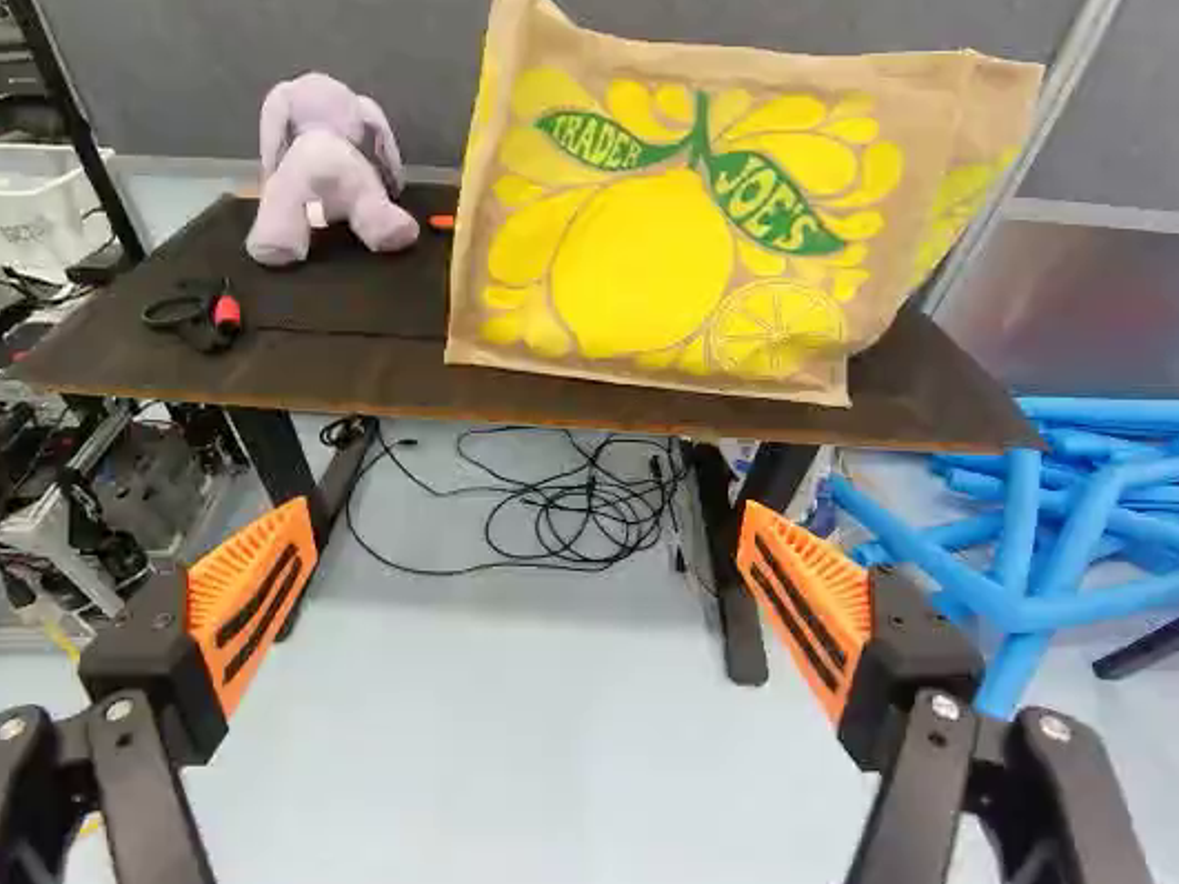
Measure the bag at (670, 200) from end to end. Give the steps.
True size ≈ 44.5 cm
Opposite edges: (465, 170), (950, 242)
Size in the image = sqrt((950 - 465)^2 + (242 - 170)^2) = 490 px
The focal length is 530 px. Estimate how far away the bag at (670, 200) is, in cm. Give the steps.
Depth = focal length * true size / size in the image = 530 * 44.5 / 490 = 48.1 cm
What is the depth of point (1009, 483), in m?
1.107
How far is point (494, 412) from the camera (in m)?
0.546
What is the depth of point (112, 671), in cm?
11.0
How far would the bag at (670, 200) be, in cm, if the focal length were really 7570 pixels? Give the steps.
Depth = focal length * true size / size in the image = 7570 * 44.5 / 490 = 687.5 cm
